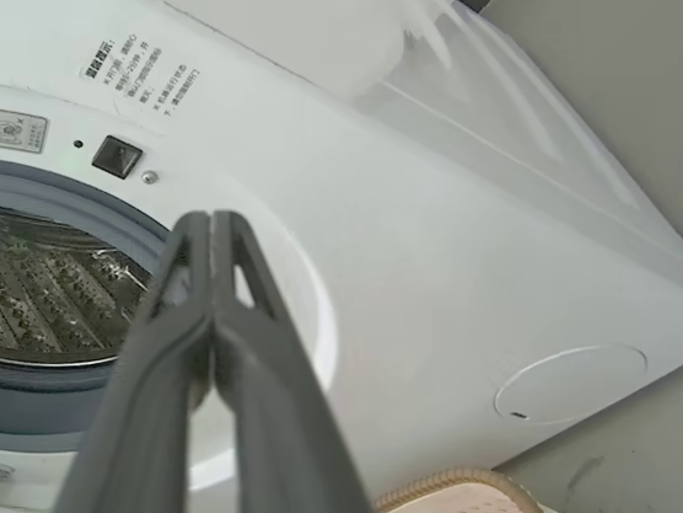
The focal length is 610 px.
1. Work out how far the surface at [17, 455] is from the camera's viewpoint. Tell me briefly.
Roughly 54.5 cm.
2. Work out how far the surface at [236, 21] is from the camera's viewpoint. Tell me briefly.
Roughly 28.3 cm.
3. Work out how far the surface at [277, 91] is from the camera's viewpoint. Tell me briefly.
Roughly 28.7 cm.
4. Work out how far the surface at [563, 219] is from the camera's viewpoint. Tell me briefly.
Roughly 39.8 cm.
5. Work out how far the surface at [150, 236] is from the camera's viewpoint. Tell me briefly.
Roughly 36.6 cm.
6. Work out how far the surface at [477, 139] is from the camera's viewpoint. Tell me briefly.
Roughly 40.4 cm.
